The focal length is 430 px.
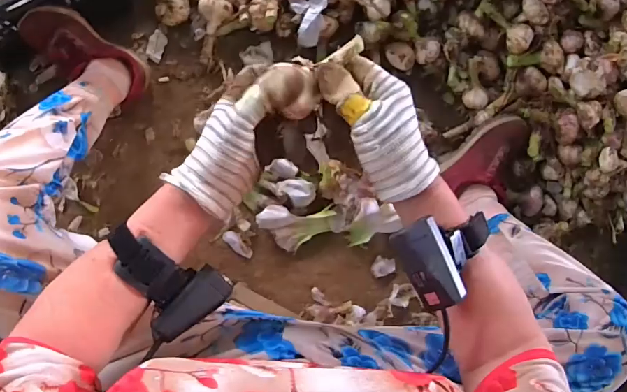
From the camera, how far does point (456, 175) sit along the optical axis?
0.66 metres

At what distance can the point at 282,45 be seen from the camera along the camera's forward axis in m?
0.69

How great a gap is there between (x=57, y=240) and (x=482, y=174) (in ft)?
1.94

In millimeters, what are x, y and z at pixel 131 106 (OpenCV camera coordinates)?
(-292, -144, 642)

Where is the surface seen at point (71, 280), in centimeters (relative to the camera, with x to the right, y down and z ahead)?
(-17.3, 6.8, 27.8)

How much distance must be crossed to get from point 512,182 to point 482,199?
133mm

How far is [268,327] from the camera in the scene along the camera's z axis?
0.37 m

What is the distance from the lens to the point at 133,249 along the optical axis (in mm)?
292

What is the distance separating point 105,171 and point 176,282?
411mm

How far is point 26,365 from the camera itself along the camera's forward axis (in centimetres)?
22.6

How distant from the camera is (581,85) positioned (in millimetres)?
575

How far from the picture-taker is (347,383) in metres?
0.26

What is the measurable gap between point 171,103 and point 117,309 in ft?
1.53

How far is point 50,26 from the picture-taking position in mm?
512

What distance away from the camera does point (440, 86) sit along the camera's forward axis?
0.74 meters

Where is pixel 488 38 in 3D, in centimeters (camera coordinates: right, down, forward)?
(32.0, -25.8, 67.6)

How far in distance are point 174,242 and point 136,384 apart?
0.12 m

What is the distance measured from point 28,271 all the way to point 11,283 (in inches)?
0.81
